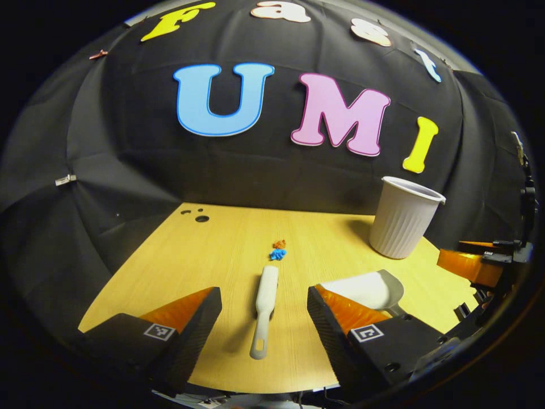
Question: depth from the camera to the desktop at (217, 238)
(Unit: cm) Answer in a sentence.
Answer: I'd estimate 51.2 cm.

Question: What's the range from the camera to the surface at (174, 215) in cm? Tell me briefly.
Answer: Around 60.9 cm.

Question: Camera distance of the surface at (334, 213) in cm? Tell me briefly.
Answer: 74.7 cm or so.

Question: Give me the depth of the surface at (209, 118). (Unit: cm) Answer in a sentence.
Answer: Its depth is about 48.9 cm.

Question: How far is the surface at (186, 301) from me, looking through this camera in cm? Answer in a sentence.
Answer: The depth is 10.7 cm.

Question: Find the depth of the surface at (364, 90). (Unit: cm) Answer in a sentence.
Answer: The surface at (364, 90) sits about 44.6 cm away.

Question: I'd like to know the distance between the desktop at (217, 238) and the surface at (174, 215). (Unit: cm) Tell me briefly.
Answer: Roughly 23.7 cm.

